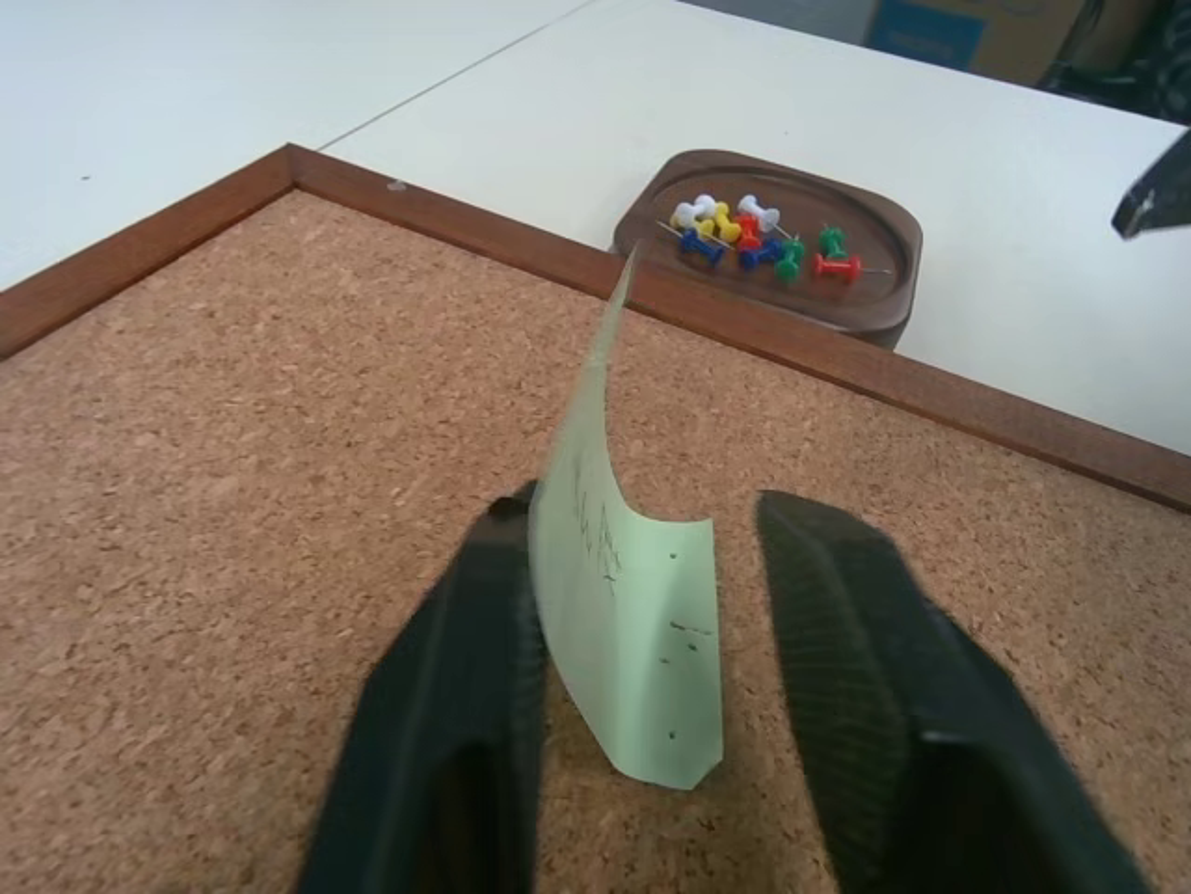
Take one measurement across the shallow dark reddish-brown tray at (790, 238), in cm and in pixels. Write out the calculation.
Physical size ≈ 8.7 cm
Edges: (646, 188), (914, 282)
Size in the image = √((914 − 646)² + (282 − 188)²) = 284 px
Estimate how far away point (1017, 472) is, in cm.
16.3
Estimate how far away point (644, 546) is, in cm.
13.7
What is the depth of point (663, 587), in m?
0.131
